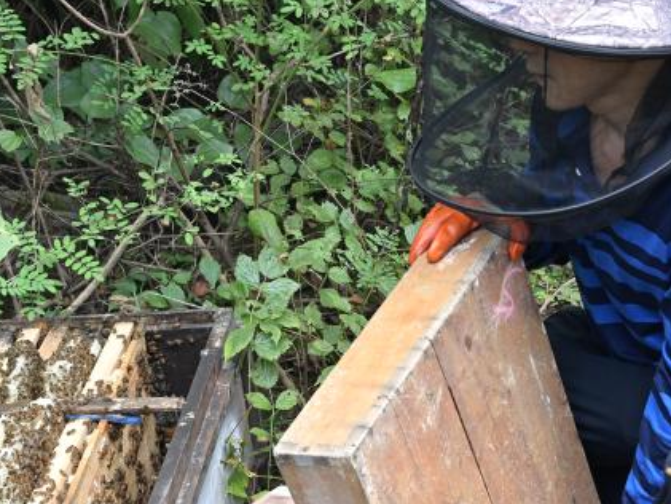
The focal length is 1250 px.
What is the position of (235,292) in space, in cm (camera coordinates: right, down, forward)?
(-24, 10, 302)

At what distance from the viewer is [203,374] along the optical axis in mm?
2841

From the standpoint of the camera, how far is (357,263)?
299cm

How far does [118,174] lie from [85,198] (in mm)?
175

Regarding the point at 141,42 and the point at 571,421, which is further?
the point at 141,42

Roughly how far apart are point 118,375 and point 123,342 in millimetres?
120

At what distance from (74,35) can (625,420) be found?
62.3 inches

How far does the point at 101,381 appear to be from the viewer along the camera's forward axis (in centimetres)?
285

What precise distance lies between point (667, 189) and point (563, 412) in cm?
54

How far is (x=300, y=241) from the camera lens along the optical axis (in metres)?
3.30

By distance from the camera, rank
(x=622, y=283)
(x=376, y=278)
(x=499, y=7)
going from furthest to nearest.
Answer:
(x=376, y=278) → (x=622, y=283) → (x=499, y=7)

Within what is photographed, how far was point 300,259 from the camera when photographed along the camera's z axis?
2968mm

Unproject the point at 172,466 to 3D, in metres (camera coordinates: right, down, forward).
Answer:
(-0.33, 0.44, 2.56)

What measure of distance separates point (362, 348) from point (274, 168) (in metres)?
1.20

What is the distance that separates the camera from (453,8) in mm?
1966

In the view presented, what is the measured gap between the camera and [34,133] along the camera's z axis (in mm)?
3521

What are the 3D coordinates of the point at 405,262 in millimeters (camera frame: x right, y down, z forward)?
(175, 26, 3114)

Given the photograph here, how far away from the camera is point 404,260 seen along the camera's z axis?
3120 millimetres

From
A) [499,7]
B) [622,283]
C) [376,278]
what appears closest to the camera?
[499,7]

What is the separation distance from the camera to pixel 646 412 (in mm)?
2225

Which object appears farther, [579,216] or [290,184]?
[290,184]

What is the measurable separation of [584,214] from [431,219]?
18.4 inches

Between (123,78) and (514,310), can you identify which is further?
(123,78)
